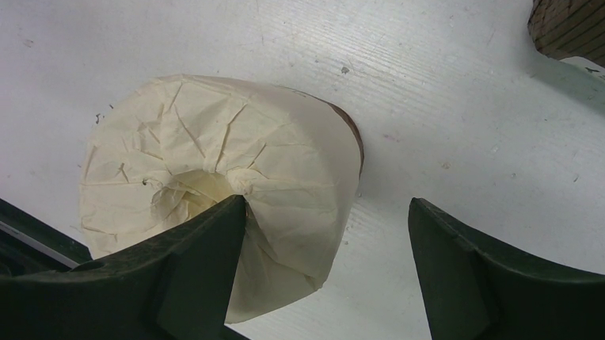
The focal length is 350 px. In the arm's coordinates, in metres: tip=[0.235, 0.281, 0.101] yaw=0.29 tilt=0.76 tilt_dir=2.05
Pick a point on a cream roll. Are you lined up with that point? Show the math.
Cream roll: pixel (214, 153)
Spot straight below the gripper: (326, 202)
Error right in the picture ≈ -0.042 m
Error up in the picture ≈ 0.022 m
Picture right, in the arm's axes = (cos(yaw), sin(yaw)) = (cos(0.29), sin(0.29)) = (0.958, 0.286)
Picture up, in the arm's axes = (-sin(yaw), cos(yaw)) = (-0.286, 0.958)
Move = error right × picture right + error up × picture up = -0.042 × (0.958, 0.286) + 0.022 × (-0.286, 0.958) = (-0.047, 0.009) m
New position = tip + move = (0.235, 0.281) + (-0.047, 0.009) = (0.188, 0.290) m
Length of the move = √((-0.047)² + 0.009²) = 0.048 m
Lined up (within 0.02 m)? 0.048 ≥ 0.02, so no
